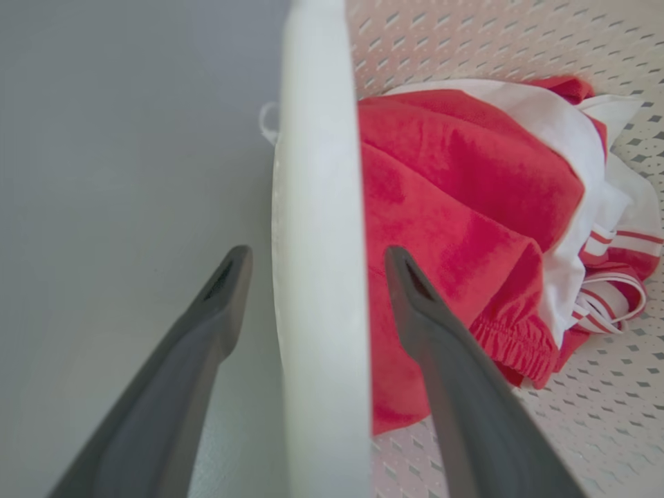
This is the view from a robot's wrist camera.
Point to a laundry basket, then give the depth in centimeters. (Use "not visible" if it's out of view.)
(661, 90), 18.1 cm

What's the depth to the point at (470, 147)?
About 15.5 cm

